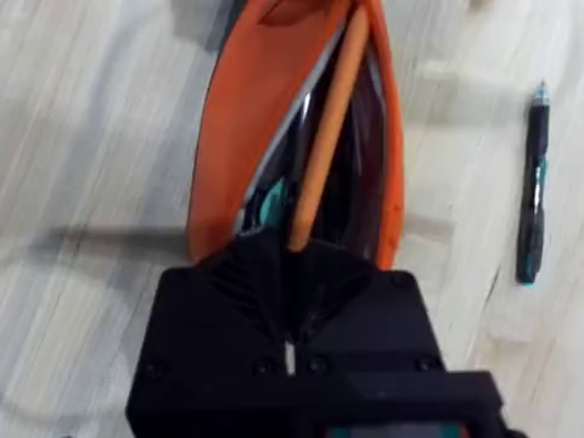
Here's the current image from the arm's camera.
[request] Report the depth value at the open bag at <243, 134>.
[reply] 208 millimeters.
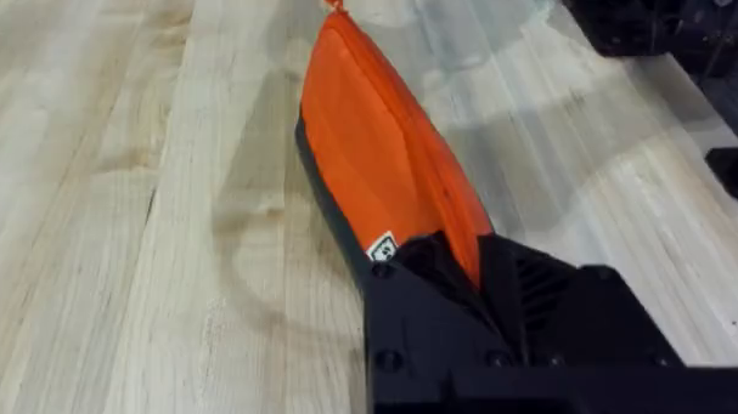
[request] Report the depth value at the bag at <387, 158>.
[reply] 216 millimeters.
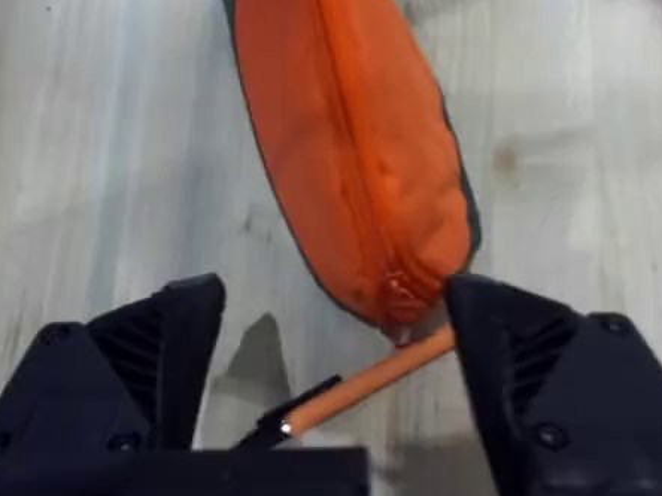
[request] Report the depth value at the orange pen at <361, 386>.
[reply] 244 millimeters.
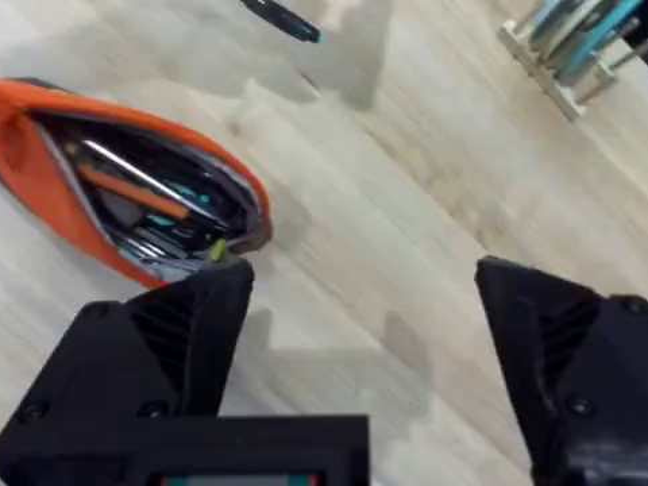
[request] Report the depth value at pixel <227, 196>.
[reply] 401 millimeters.
